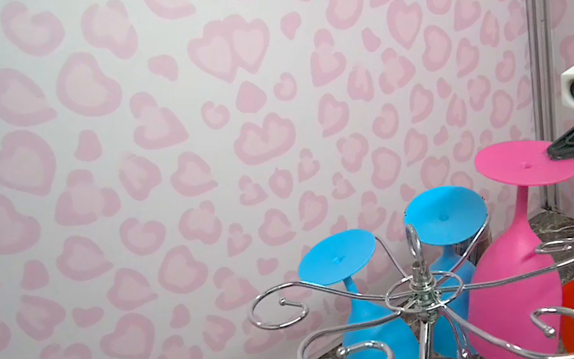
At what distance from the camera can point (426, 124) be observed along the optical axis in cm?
81.2

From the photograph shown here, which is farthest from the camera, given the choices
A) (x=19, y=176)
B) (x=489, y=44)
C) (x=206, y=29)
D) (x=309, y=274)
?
(x=489, y=44)

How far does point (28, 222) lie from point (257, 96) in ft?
1.12

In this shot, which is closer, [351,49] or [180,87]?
[180,87]

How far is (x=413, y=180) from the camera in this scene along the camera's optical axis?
82.0 cm

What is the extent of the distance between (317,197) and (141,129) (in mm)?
283

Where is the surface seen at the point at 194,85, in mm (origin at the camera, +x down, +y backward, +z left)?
(-119, -673, 123)

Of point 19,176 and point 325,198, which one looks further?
point 325,198

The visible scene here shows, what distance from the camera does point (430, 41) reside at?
0.79 meters

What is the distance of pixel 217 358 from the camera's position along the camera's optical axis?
73.1cm

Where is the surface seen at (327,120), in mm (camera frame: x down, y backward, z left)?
(-89, -745, -73)

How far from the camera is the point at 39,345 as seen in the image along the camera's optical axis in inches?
25.29

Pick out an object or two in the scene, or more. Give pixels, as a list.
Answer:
- wine glass rack (422,290)

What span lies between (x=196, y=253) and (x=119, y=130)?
0.631 ft

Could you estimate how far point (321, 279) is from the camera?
1.177 feet

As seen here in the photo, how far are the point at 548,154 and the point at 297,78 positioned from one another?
0.47 m

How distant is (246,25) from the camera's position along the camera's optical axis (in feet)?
2.25

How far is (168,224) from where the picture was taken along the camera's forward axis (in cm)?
68.1
